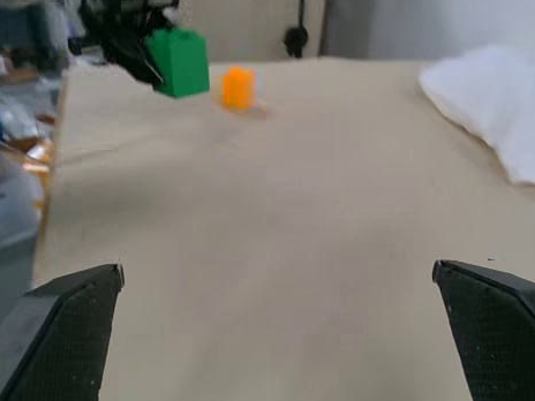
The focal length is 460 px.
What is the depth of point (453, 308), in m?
0.097
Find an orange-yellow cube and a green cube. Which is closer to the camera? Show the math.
Orange-yellow cube: pixel (239, 83), depth ≈ 52.6 cm
Green cube: pixel (178, 51), depth ≈ 34.4 cm
Depths: 34.4 < 52.6
Closer: green cube
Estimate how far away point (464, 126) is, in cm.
53.3
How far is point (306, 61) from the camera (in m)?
0.758
